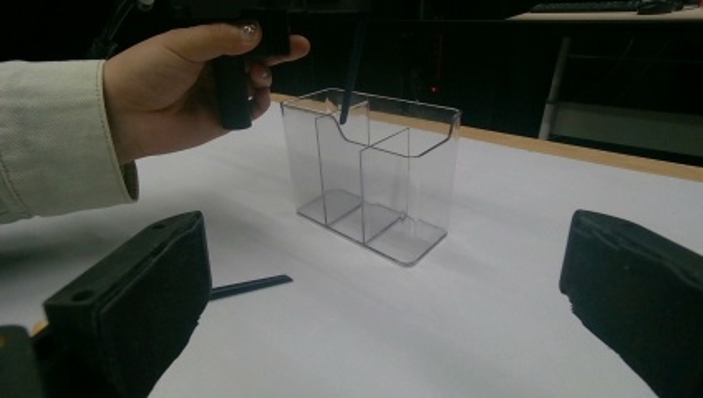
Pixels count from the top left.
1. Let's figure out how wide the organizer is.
To fit around the organizer, the fingers should spread 131 mm.
